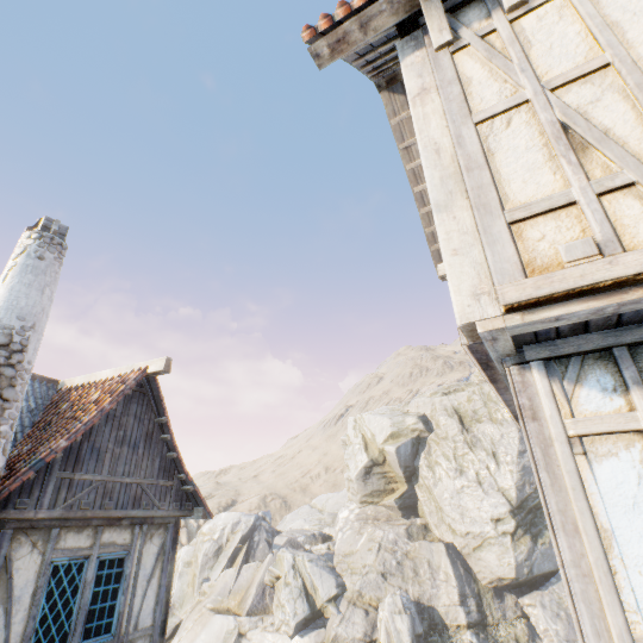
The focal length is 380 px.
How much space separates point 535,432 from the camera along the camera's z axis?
2.33 meters

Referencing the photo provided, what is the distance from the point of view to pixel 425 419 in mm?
36164

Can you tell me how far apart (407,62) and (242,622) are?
3320 centimetres

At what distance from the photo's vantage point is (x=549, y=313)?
203 centimetres

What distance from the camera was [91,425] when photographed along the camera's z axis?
6968 mm

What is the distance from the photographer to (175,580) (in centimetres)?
3216

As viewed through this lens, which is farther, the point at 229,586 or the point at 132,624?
the point at 229,586

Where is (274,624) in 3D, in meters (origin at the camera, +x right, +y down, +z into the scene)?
(-3.19, 20.17, 26.46)

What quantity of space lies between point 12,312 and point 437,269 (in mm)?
7373

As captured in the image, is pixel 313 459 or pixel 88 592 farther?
pixel 313 459

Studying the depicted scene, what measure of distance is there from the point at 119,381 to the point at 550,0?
29.3 ft

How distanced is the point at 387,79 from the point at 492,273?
5949 millimetres

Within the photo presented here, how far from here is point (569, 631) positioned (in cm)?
2400

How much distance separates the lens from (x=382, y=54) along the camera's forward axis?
15.8 ft

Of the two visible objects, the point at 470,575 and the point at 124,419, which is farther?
the point at 470,575

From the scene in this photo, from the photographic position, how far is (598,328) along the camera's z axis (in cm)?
227

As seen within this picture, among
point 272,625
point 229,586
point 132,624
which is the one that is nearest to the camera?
point 132,624

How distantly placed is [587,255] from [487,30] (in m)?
2.18

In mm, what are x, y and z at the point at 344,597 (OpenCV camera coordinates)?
(1555, 18872, 27254)

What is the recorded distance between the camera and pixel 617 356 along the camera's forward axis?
2234mm

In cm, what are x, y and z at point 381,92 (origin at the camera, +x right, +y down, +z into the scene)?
(109, -419, 676)

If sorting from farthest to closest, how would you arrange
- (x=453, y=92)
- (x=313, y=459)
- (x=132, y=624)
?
(x=313, y=459) > (x=132, y=624) > (x=453, y=92)

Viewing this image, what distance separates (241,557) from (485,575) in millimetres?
18463
